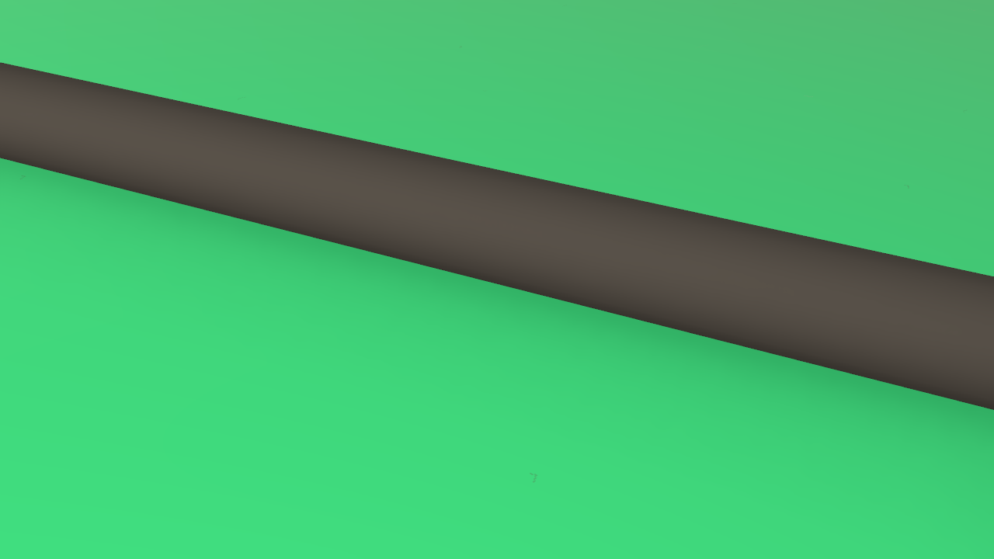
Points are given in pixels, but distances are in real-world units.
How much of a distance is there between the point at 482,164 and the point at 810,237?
0.112 meters

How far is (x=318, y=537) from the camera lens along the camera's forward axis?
0.160 metres

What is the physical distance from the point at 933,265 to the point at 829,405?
0.033 meters

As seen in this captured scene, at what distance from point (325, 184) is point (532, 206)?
0.048 m

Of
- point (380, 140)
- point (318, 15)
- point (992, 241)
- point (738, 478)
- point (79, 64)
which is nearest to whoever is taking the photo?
point (738, 478)

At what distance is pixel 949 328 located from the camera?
186 mm

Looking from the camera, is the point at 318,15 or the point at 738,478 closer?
the point at 738,478

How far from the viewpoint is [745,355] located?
0.211 metres

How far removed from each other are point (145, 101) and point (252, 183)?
40 mm

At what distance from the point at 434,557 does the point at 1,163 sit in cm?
18.4

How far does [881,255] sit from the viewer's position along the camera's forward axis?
0.197m

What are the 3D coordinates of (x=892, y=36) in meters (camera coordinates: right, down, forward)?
(0.164, -0.101, 0.425)

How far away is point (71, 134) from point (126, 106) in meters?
0.016

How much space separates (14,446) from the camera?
0.175 meters

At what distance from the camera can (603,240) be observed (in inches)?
8.15

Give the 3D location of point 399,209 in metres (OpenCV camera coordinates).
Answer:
(-0.021, -0.015, 0.221)

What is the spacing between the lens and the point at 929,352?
0.188 meters

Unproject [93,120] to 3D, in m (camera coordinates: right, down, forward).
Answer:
(-0.097, -0.038, 0.248)

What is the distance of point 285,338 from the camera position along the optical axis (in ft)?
0.683

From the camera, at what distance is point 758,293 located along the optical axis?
197 mm

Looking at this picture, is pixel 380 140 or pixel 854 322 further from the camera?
pixel 380 140

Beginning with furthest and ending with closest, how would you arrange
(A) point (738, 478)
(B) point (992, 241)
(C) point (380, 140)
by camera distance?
(C) point (380, 140)
(B) point (992, 241)
(A) point (738, 478)

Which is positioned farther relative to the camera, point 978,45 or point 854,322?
point 978,45
